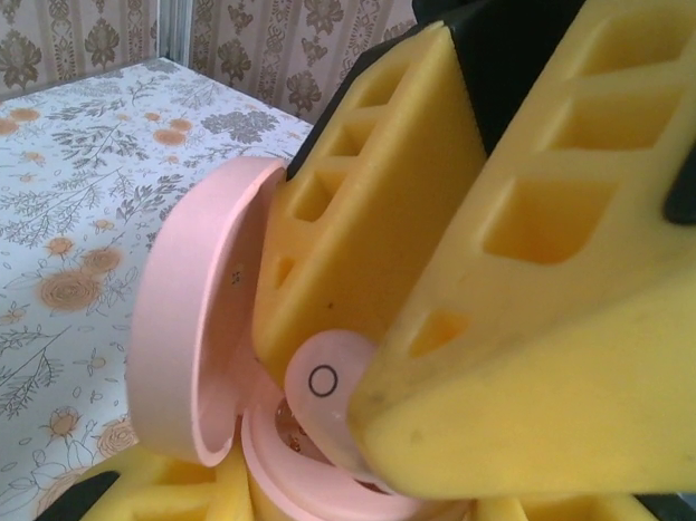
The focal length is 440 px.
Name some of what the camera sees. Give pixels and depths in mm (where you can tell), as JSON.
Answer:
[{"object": "small rounded pink earbud", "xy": [324, 379], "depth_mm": 56}, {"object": "pink oval plastic charging case", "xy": [199, 326]}]

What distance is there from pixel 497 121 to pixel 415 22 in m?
0.662

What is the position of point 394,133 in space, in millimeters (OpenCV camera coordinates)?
(7, -20, 68)

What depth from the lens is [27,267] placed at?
36.7cm

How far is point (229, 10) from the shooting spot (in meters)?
0.738

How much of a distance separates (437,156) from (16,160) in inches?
21.09

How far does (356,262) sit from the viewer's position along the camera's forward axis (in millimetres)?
66

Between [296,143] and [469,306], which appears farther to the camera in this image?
[296,143]

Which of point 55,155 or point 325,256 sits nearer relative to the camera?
point 325,256

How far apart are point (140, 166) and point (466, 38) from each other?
514 mm

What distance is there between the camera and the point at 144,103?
621mm

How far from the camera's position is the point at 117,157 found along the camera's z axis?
1.673 ft

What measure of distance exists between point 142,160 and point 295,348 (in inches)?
21.03

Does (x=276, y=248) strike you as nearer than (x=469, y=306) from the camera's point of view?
No

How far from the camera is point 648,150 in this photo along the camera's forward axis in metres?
0.038

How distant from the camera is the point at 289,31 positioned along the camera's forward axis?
28.46 inches

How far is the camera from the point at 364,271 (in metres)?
0.068

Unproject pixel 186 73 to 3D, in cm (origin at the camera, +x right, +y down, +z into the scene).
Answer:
(-27.4, -31.7, 73.3)
